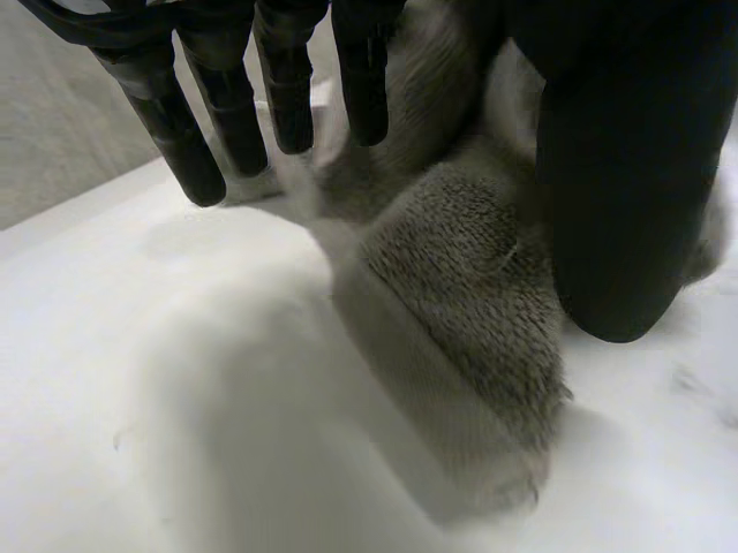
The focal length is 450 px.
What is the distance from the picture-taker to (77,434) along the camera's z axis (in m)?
0.18

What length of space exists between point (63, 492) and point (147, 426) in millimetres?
32

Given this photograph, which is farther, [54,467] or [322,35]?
[322,35]

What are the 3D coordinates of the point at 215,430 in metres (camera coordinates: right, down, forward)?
(-0.058, 0.056, 0.168)

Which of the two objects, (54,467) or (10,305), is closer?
(54,467)

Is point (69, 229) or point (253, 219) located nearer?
point (253, 219)

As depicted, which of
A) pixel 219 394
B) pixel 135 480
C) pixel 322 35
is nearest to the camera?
pixel 135 480

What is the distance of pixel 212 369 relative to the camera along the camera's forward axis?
19.5 centimetres

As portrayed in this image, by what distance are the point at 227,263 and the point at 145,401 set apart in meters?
0.10

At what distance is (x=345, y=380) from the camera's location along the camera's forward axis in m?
0.18

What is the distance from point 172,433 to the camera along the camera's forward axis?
0.560 feet

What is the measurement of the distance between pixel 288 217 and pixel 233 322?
0.10m

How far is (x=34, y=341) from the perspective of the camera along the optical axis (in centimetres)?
25.1

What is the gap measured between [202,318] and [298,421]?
3.61 inches

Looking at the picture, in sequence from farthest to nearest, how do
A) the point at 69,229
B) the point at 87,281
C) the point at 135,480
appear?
the point at 69,229 → the point at 87,281 → the point at 135,480

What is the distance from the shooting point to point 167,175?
0.50m

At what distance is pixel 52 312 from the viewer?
0.28 metres

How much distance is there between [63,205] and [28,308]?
31.5cm

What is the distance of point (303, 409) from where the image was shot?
168 millimetres

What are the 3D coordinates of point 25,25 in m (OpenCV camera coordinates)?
(-0.390, -0.289, 0.510)

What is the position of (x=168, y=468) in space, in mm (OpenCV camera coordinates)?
(-71, 66, 158)

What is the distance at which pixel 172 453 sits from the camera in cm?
16.3

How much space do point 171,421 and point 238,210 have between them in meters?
0.20
